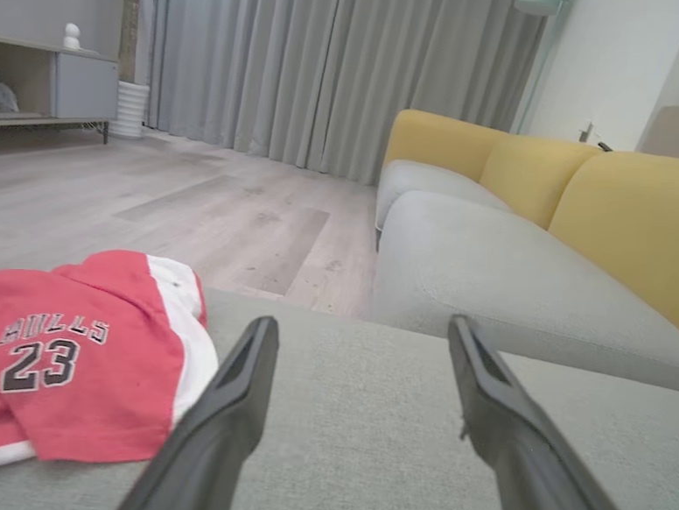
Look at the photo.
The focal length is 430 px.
Question: Compute the depth of the surface at (490,171) in camera coordinates. Give it in m. Format: JSON
Answer: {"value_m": 2.55}

Question: Compute the depth of the surface at (395,48) in camera coordinates. Give it in m. Format: JSON
Answer: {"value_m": 3.43}

Question: Compute the depth of the surface at (106,405) in camera coordinates. Give it in m. Format: JSON
Answer: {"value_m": 0.23}

Question: Compute the depth of the surface at (632,309) in camera coordinates. Give it in m. Format: JSON
Answer: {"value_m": 0.76}

Question: Compute the depth of the surface at (427,33) in camera coordinates. Give it in m. Format: JSON
Answer: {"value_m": 3.38}

Question: Compute the depth of the surface at (421,82) in camera coordinates. Give it in m. Format: JSON
Answer: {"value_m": 3.48}

Question: depth from camera for the surface at (492,407)
Give it in m. Format: JSON
Answer: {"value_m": 0.07}

Question: how far away is the surface at (427,33) from the surface at (421,82)
Give it in m. Format: JSON
Answer: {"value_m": 0.35}

